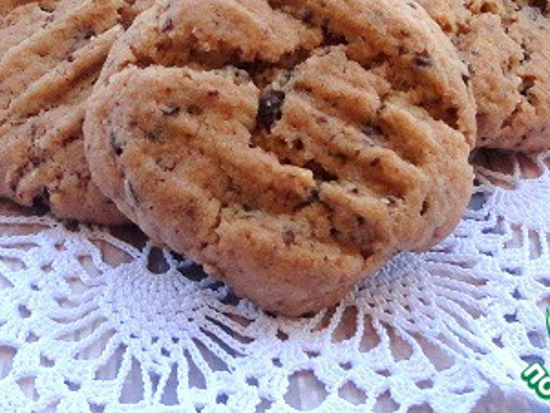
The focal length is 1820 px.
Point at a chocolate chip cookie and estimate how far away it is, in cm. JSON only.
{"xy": [284, 127], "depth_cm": 32.0}
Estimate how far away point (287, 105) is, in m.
0.321
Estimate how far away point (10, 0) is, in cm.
35.7
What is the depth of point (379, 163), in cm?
31.7
